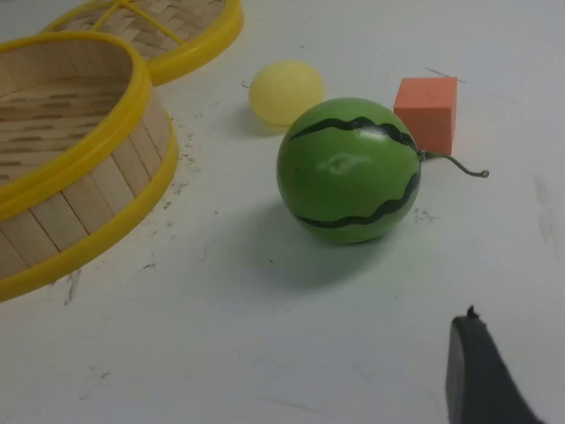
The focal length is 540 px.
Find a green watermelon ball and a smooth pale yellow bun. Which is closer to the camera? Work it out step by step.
Green watermelon ball: at (347, 157), depth ≈ 25.6 cm
Smooth pale yellow bun: at (286, 87), depth ≈ 38.0 cm
Compare the depths: 25.6 < 38.0
Answer: green watermelon ball
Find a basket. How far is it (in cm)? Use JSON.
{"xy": [179, 31], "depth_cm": 49.8}
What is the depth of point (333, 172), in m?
0.256
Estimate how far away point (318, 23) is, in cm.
51.6
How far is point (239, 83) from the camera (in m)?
0.459
